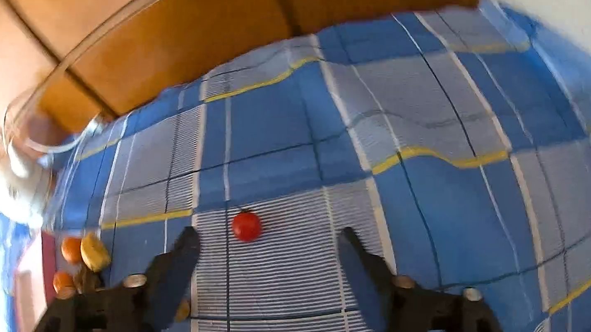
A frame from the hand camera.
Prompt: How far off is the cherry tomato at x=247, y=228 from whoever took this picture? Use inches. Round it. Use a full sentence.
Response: From where the picture was taken, the cherry tomato at x=247, y=228 is about 8 inches away.

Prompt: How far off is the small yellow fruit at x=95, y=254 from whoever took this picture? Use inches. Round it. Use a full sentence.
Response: From where the picture was taken, the small yellow fruit at x=95, y=254 is about 10 inches away.

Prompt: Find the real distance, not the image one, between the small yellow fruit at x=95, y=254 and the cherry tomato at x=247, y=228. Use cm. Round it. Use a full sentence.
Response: The segment joining the small yellow fruit at x=95, y=254 and the cherry tomato at x=247, y=228 has a length of 20 centimeters.

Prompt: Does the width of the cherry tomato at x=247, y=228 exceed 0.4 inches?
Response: yep

